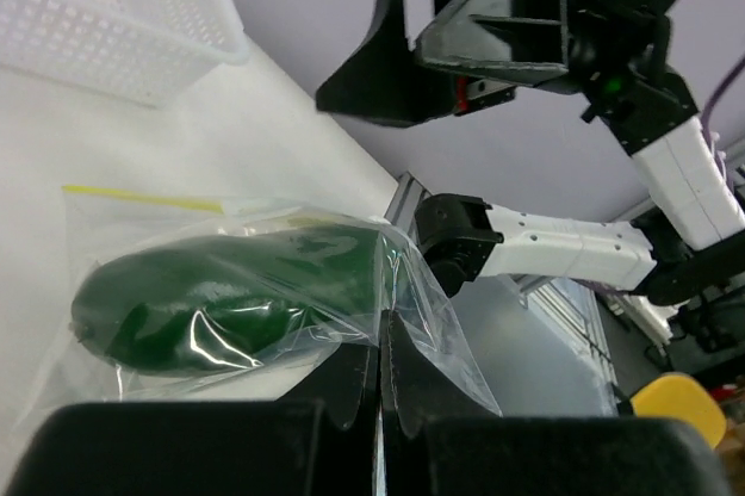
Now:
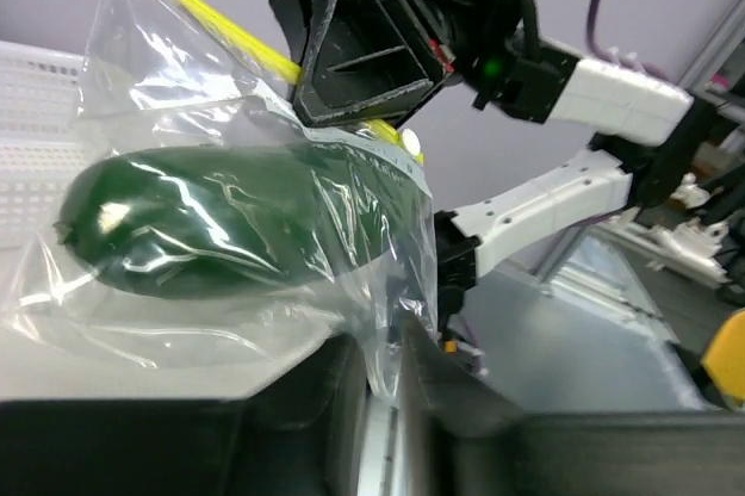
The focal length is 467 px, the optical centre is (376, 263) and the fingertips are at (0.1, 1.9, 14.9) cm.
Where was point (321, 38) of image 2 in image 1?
out of view
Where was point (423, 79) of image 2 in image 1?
[557, 64]
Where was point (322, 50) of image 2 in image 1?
out of view
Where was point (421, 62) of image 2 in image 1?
[564, 47]
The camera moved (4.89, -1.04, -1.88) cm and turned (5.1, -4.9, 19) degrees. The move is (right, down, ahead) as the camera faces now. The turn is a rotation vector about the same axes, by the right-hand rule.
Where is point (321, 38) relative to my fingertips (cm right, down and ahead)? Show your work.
Match in image 1: out of view, so can't triangulate
Estimated depth: about 21.1 cm
Right of the camera = (x - centre x) * depth / focal length = (321 - 376) * 21.1 / 467 = -2.5 cm
Down from the camera = (y - centre y) * depth / focal length = (38 - 263) * 21.1 / 467 = -10.2 cm
Offset = (right, down, depth) - fingertips = (-2.5, -10.2, 21.1) - (0.1, 1.9, 14.9) = (-2.6, -12.1, 6.2) cm
Between the fingers? no
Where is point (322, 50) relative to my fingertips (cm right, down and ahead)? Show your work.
Match in image 1: out of view, so can't triangulate
Estimated depth: about 21.0 cm
Right of the camera = (x - centre x) * depth / focal length = (322 - 376) * 21.0 / 467 = -2.4 cm
Down from the camera = (y - centre y) * depth / focal length = (50 - 263) * 21.0 / 467 = -9.6 cm
Offset = (right, down, depth) - fingertips = (-2.4, -9.6, 21.0) - (0.1, 1.9, 14.9) = (-2.5, -11.5, 6.1) cm
Between the fingers? no
